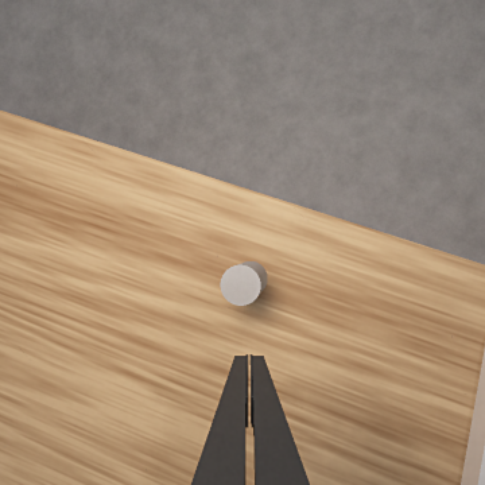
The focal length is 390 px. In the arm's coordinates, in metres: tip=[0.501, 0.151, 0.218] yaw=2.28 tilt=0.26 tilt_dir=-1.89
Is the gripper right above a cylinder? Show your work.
Cylinder: at (244, 283)
Going straight down, the gripper lands at: (273, 309)
Gap right in the picture ≈ -0.015 m
Gap up in the picture ≈ 0.025 m
Picture right, in the arm's axes = (cos(yaw), sin(yaw)) = (cos(2.28), sin(2.28)) = (-0.651, 0.759)
Picture up, in the arm's axes = (-sin(yaw), cos(yaw)) = (-0.759, -0.651)
Move = gap right × picture right + gap up × picture up = -0.015 × (-0.651, 0.759) + 0.025 × (-0.759, -0.651) = (-0.009, -0.028) m
Goal = tip + move = (0.501, 0.151) + (-0.009, -0.028) = (0.492, 0.123) m
Length of the move = √((-0.009)² + (-0.028)²) = 0.029 m
Lined up (within 0.02 m)? 0.029 ≥ 0.02, so no
